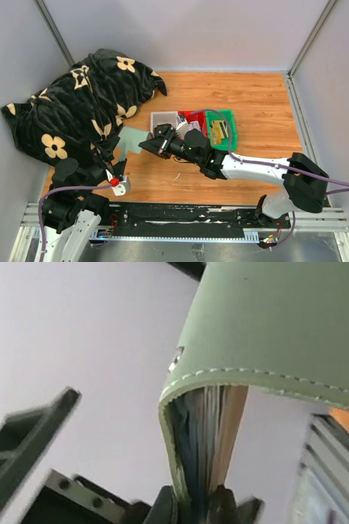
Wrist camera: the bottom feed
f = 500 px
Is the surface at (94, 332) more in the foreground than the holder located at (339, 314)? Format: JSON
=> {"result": false}
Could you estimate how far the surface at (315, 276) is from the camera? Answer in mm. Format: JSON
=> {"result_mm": 126}
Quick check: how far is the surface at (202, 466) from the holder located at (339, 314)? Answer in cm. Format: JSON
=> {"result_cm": 5.1}
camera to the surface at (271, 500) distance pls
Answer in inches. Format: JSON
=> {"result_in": 27.8}
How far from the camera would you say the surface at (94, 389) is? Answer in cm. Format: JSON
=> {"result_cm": 62.9}
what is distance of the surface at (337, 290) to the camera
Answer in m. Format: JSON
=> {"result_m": 0.122}
